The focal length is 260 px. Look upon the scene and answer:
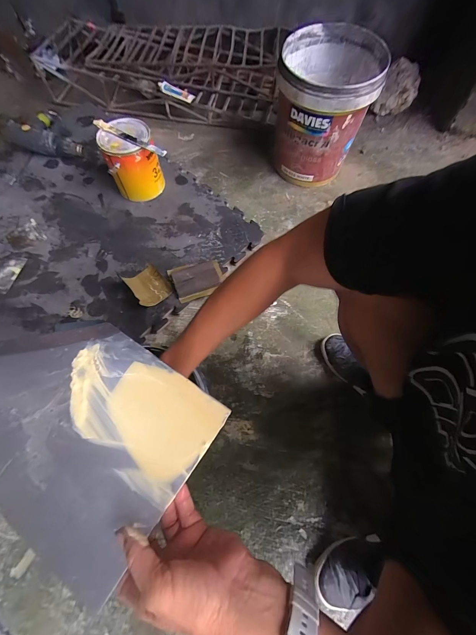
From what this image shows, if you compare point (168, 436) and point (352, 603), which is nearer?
point (168, 436)

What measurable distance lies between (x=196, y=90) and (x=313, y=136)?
0.610 meters

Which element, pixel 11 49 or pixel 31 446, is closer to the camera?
pixel 31 446

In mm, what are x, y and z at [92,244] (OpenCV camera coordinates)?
(-457, -227, 817)

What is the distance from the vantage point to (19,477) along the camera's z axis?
26.9cm

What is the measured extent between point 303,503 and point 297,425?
0.536ft

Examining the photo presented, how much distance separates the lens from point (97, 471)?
0.273 metres

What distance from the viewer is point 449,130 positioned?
1.084m

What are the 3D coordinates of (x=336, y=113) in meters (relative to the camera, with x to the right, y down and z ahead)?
(0.269, -0.556, 0.721)

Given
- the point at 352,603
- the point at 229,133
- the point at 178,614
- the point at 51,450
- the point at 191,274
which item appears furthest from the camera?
the point at 229,133

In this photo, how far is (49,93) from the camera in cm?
114.5

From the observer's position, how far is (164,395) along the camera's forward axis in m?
0.310

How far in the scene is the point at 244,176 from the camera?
3.183 ft

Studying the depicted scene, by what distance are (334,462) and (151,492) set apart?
0.509m

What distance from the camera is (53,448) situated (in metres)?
0.281

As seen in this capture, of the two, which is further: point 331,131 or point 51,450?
point 331,131

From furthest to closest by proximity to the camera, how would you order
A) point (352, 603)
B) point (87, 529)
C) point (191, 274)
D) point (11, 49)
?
point (11, 49)
point (191, 274)
point (352, 603)
point (87, 529)

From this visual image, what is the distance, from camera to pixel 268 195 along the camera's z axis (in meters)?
0.954

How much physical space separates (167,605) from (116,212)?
0.960 m

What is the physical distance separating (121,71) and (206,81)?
1.090 feet

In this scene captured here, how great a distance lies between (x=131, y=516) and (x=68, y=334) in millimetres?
245

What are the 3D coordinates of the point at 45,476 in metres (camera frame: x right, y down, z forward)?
(-0.204, 0.169, 0.269)

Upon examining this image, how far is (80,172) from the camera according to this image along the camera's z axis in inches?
37.34
